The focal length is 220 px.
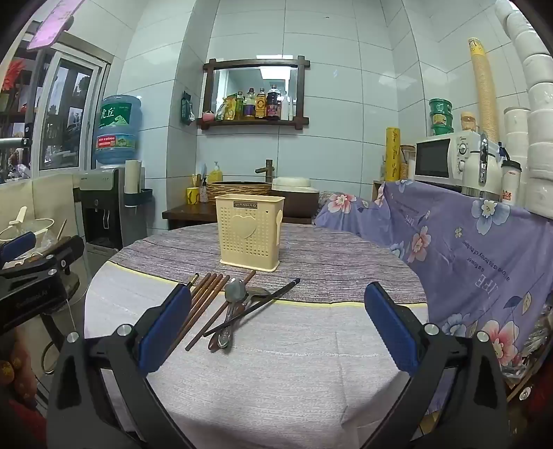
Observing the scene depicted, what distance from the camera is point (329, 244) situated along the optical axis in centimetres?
64.6

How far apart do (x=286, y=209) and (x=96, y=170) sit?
3.373ft

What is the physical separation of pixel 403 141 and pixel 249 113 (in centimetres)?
109.2

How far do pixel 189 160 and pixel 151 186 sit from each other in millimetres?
361

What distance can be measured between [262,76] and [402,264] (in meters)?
1.491

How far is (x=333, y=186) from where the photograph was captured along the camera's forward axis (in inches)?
57.15

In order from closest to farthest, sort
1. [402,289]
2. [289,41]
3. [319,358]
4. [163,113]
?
1. [319,358]
2. [402,289]
3. [163,113]
4. [289,41]

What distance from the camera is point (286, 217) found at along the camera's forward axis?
3.394 ft

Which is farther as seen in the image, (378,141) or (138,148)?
(378,141)

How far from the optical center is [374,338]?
24.7 cm

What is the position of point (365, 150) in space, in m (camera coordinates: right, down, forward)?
(0.634, -0.524, 1.374)

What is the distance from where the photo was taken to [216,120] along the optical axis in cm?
129.1

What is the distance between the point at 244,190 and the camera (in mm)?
1057

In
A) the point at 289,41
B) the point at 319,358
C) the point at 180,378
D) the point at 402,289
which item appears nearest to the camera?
the point at 180,378

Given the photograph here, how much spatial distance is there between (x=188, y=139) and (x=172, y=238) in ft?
3.051

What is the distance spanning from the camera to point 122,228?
91.4 cm

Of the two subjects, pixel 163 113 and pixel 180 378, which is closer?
pixel 180 378

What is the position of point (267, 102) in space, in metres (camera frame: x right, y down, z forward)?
(-0.057, -0.794, 1.242)

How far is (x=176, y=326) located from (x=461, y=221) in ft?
2.704

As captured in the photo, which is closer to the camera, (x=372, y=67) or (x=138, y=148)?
(x=138, y=148)

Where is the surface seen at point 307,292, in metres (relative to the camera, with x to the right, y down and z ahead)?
(0.058, 0.126, 0.382)

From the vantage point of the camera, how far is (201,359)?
21.2 cm

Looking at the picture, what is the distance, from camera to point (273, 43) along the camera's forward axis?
1.203m
